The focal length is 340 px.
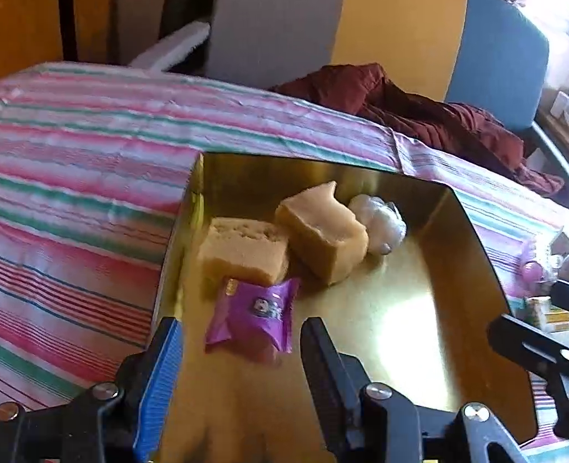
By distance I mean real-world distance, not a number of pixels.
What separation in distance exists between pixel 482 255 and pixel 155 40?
4.617 ft

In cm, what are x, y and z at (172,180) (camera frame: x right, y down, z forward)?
(-12.0, -5.6, 35.4)

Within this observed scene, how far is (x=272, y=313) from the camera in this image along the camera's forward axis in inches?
8.96

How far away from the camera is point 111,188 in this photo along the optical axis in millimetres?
329

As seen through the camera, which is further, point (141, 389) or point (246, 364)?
point (246, 364)

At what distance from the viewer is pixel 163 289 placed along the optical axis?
0.21 m

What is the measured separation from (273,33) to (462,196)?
75.4cm

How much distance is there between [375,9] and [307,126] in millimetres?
648

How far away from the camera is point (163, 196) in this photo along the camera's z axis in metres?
0.33

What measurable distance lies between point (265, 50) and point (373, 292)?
0.88 meters

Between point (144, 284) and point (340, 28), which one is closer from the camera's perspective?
point (144, 284)

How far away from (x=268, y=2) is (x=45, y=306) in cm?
97.9

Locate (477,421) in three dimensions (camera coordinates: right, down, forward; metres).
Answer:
(0.048, 0.044, 0.063)

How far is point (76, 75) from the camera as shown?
1.675 feet

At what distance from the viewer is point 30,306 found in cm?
21.8

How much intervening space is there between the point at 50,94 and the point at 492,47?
1186mm

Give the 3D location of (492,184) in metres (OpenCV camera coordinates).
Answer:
(0.360, -0.079, 0.505)

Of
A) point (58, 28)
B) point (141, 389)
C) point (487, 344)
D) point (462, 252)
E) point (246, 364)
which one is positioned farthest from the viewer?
point (58, 28)

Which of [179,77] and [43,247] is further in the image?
[179,77]

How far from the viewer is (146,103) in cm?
46.4

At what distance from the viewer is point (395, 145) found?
49.7 cm

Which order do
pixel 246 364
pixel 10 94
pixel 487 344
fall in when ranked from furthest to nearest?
pixel 10 94 > pixel 487 344 > pixel 246 364

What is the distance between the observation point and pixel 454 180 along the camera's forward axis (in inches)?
18.66
